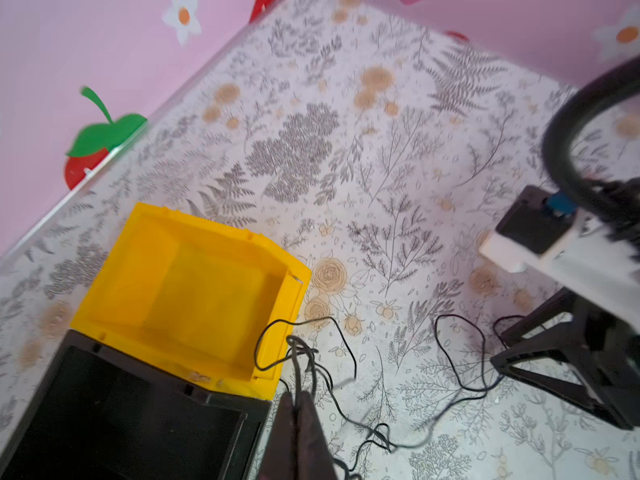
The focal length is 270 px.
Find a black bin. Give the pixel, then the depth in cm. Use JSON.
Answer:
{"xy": [157, 374], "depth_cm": 19.5}

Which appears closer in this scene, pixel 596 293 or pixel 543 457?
pixel 596 293

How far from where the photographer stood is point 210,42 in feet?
1.450

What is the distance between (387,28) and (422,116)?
16.6 centimetres

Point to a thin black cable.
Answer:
[355,361]

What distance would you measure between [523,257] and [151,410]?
1.136 feet

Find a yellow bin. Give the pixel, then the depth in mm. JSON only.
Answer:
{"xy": [195, 220], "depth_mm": 243}

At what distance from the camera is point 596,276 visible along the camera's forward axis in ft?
0.529

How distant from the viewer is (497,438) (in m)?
0.247

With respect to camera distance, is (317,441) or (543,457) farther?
(543,457)

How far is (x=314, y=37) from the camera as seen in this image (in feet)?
1.438

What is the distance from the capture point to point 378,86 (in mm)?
396

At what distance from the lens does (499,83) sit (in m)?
0.388

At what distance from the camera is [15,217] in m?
0.330

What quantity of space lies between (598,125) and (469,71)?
16.1 centimetres

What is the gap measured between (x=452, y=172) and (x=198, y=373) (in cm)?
33.9

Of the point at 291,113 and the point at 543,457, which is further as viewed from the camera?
the point at 291,113

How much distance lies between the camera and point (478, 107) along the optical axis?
0.376 m

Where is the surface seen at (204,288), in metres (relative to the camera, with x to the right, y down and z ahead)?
(-0.134, 0.052, 0.297)

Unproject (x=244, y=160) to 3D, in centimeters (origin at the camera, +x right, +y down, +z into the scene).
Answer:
(-10.5, -10.0, 36.0)
